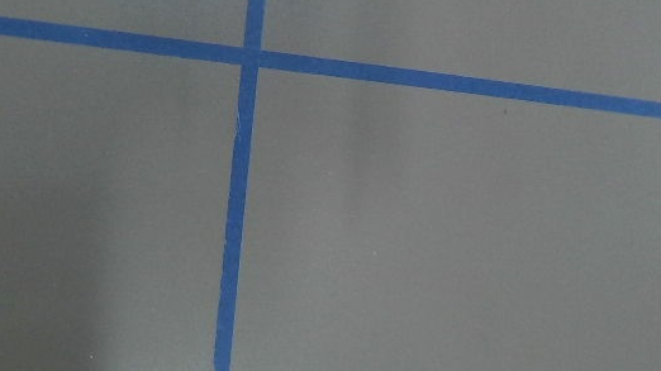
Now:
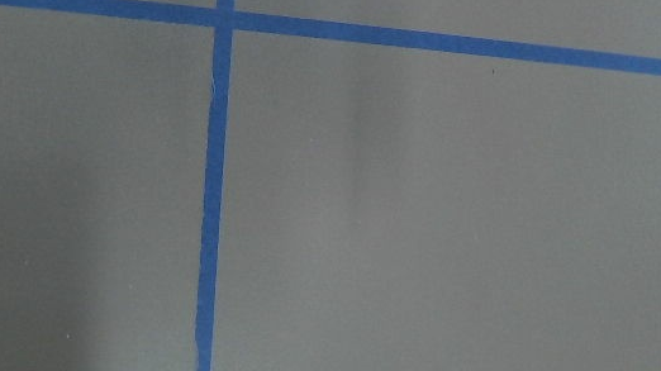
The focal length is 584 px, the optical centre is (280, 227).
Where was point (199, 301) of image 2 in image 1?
[218, 326]
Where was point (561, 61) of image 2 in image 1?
[569, 103]
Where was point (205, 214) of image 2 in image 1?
[227, 242]
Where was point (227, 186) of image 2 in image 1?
[248, 216]
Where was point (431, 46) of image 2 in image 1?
[445, 86]
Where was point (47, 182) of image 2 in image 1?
[78, 209]
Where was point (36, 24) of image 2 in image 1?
[72, 59]
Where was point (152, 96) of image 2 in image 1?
[180, 129]
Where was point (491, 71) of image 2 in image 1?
[503, 111]
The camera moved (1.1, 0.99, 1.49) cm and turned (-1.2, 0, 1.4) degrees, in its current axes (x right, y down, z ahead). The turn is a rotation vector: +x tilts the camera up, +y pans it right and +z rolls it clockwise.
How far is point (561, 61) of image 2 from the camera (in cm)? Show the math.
Match in image 1: (569, 103)
Lens distortion: small
With the camera's turn undone = (569, 103) rotated by (1.2, 0, -1.4) degrees = (567, 83)
Parallax in y = 83 - 61 = 22 px
Pixels from centre = 83 - 227 = -144 px
Depth = (focal length * move down - pixels from centre * move ahead) / parallax = (584 * 0.99 - (-144) * 1.49) / 22 = (578.16 - (-214.56)) / 22 = 792.72 / 22 = 36.0 cm
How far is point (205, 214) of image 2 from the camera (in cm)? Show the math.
Match in image 1: (227, 242)
Lens distortion: small
With the camera's turn undone = (227, 242) rotated by (1.2, 0, -1.4) degrees = (227, 231)
Parallax in x = 227 - 205 = 22 px
Pixels from centre = 227 - 280 = -53 px
Depth = (focal length * move right - pixels from centre * move ahead) / parallax = (584 * 1.1 - (-53) * 1.49) / 22 = (642.4 - (-78.97)) / 22 = 721.37 / 22 = 32.8 cm
